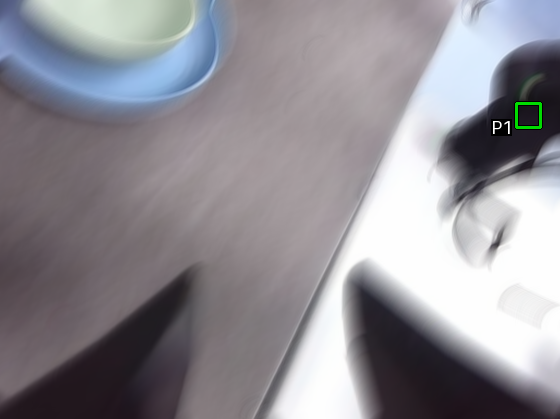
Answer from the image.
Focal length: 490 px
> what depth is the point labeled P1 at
41.5cm
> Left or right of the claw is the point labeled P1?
right
